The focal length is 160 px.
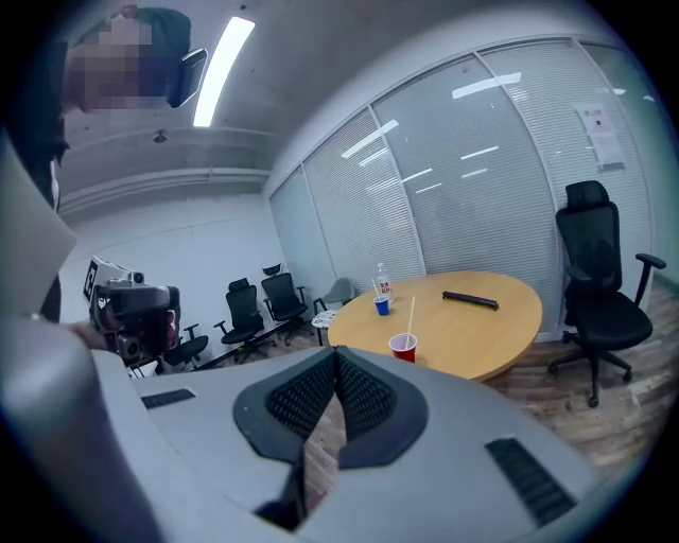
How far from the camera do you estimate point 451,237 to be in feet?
3.580

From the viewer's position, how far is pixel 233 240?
237.1 cm

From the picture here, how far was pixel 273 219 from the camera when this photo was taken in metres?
2.771

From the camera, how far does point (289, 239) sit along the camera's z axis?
2.573 metres

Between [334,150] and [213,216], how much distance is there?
216.4 centimetres

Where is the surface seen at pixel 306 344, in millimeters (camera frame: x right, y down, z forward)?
(-458, 1037, 2010)

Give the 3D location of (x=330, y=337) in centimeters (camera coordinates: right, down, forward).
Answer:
(-4.2, 31.2, 67.3)

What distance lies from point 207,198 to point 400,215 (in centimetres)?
293.9

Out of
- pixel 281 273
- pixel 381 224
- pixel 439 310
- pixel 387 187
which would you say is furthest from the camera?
pixel 281 273

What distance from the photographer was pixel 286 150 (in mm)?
2016

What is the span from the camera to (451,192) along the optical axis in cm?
99.6

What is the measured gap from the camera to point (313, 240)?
217.1cm

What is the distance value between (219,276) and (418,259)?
8.966 feet

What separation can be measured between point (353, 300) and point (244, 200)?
2.727m

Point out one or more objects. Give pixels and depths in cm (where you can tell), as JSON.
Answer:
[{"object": "red cup", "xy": [403, 347]}, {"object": "pale straw", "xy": [411, 315]}, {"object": "black bar", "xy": [470, 298], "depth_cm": 55.5}, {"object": "bottle", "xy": [381, 281], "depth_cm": 84.1}, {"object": "round wooden table", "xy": [479, 333], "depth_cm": 38.5}, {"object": "blue cup", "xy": [381, 307], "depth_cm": 73.5}]

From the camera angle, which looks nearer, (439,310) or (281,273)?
(439,310)

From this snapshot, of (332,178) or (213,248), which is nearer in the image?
(332,178)

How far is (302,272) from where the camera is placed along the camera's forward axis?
8.368ft
